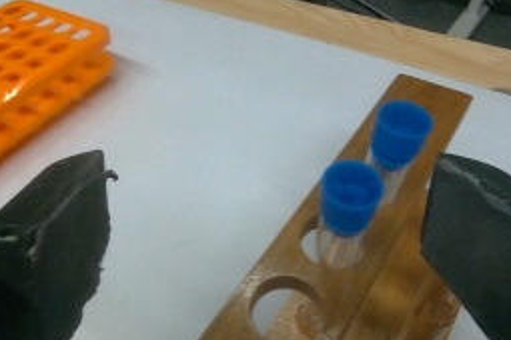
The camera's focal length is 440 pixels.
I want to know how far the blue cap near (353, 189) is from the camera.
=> 11.8 centimetres
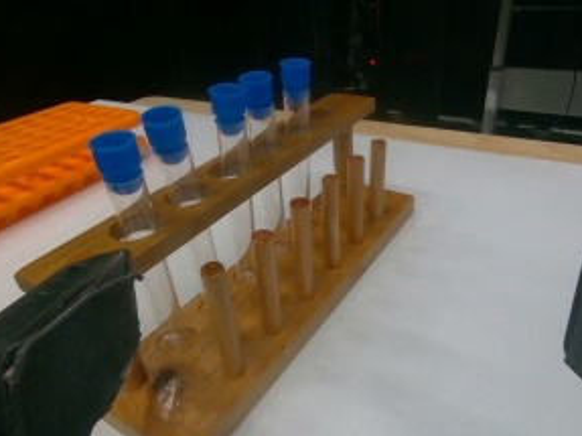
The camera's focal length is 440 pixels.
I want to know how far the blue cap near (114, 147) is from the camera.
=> 16.1 centimetres
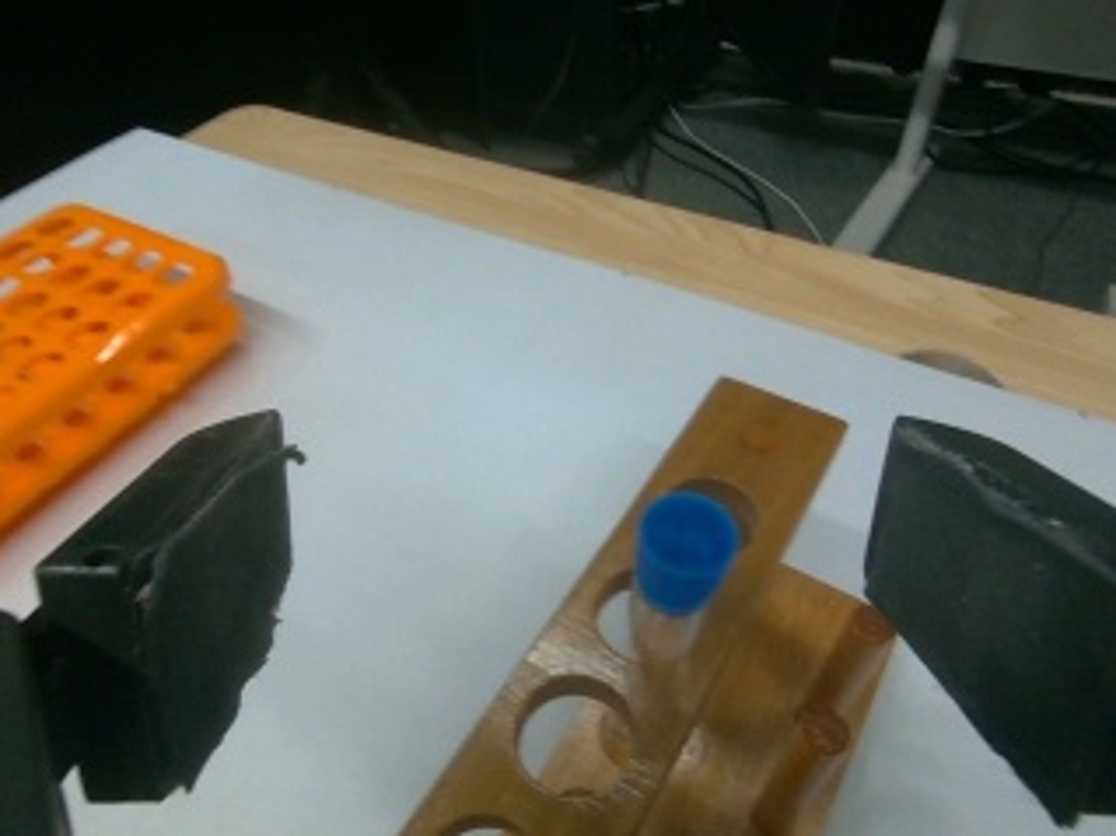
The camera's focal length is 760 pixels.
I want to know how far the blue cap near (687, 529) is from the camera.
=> 12.8 centimetres
